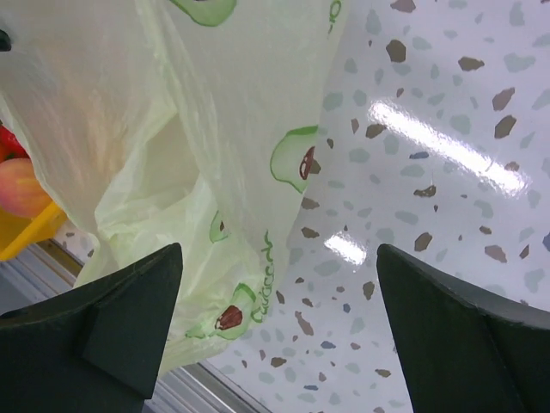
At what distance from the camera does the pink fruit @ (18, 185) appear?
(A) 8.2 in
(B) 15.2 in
B
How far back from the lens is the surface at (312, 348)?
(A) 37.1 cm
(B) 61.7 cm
A
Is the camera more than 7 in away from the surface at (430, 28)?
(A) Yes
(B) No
A
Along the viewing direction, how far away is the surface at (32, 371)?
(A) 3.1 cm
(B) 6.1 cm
B
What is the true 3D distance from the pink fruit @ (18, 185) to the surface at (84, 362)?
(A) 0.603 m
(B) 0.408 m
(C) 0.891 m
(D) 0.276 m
B
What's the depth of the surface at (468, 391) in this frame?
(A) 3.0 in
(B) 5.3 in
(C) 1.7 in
A
